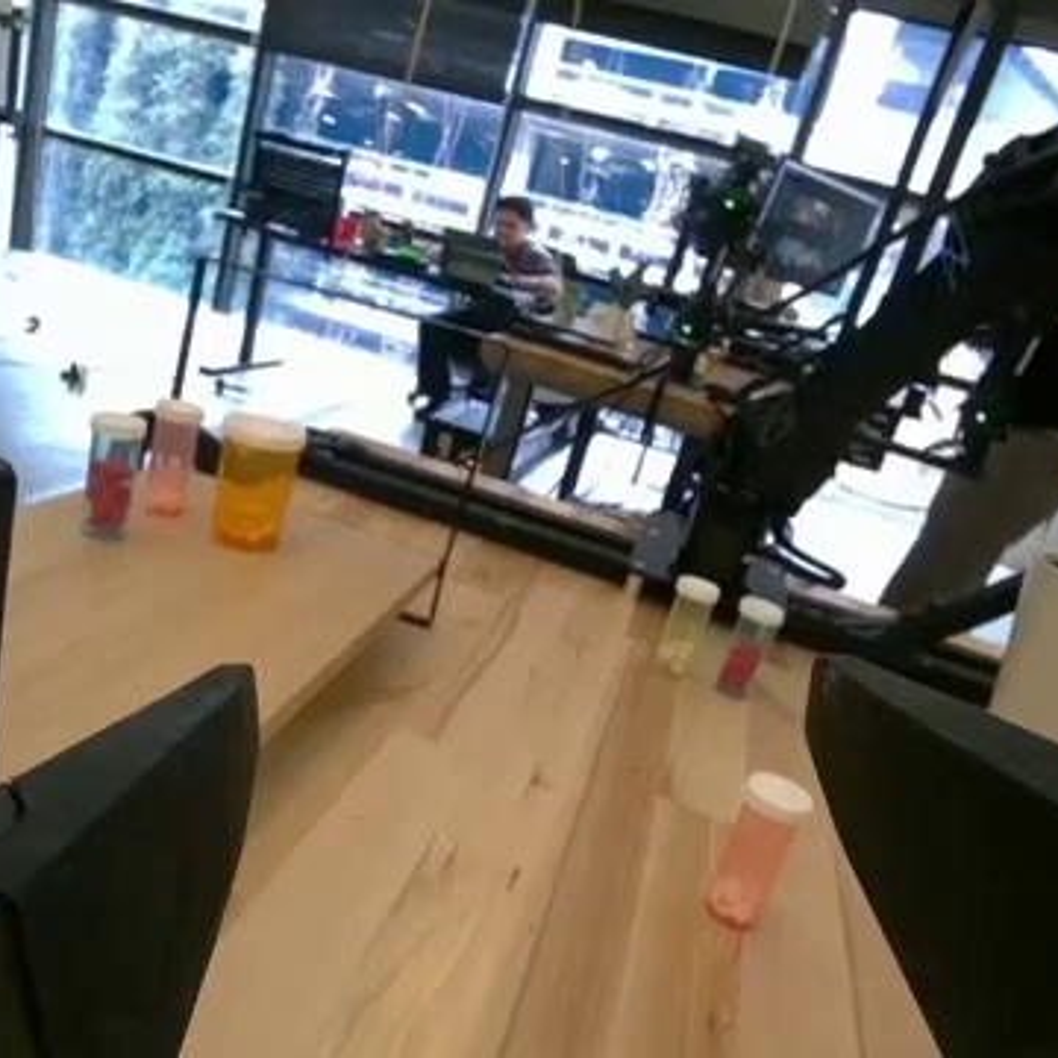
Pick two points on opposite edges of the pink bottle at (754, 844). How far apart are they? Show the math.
Physical span: about 6.5 cm
Opposite edges: (719, 918), (786, 781)
Span in pixels = sqrt((786 - 719)^2 + (918 - 781)^2) = 153 px
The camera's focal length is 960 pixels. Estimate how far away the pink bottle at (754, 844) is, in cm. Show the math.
Depth = focal length * physical span / span in pixels = 960 * 6.5 / 153 = 40.8 cm
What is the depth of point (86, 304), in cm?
391.6
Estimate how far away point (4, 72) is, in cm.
360.7
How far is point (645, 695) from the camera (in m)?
0.578
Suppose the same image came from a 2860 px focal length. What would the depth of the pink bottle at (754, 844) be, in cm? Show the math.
Depth = focal length * physical span / span in pixels = 2860 * 6.5 / 153 = 121.5 cm
